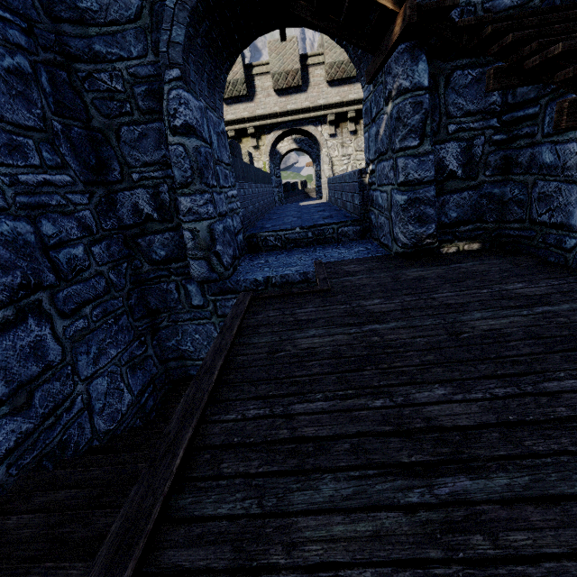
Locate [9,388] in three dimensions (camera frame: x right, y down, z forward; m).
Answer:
(-2.66, 0.95, 2.75)

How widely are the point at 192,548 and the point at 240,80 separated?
53.0 ft

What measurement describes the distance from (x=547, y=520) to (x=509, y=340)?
1.40 m

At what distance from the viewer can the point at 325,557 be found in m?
1.07

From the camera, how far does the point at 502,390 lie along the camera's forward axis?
1.72 meters

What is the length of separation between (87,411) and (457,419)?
4098mm

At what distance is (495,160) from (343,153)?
12043 mm

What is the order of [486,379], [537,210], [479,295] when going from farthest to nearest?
1. [537,210]
2. [479,295]
3. [486,379]

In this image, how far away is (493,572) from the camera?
3.19 feet

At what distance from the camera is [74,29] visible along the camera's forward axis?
377 cm

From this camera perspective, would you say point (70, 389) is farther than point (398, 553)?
Yes

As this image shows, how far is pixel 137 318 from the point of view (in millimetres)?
4828

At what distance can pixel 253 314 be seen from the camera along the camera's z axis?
333 cm

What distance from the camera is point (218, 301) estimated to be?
5027 millimetres

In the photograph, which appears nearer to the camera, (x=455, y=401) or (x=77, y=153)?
(x=455, y=401)

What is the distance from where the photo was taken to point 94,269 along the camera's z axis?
13.2 ft

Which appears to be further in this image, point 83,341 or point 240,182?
point 240,182

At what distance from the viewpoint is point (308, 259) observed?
5516 mm

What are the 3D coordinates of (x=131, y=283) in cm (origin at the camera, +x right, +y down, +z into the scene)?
(-257, -8, 471)

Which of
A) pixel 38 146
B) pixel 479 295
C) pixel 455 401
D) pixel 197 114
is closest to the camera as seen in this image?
pixel 455 401

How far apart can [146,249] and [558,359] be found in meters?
5.13

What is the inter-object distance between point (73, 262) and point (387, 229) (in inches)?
185

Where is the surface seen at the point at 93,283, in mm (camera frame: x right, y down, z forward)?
(-2692, -68, 3979)
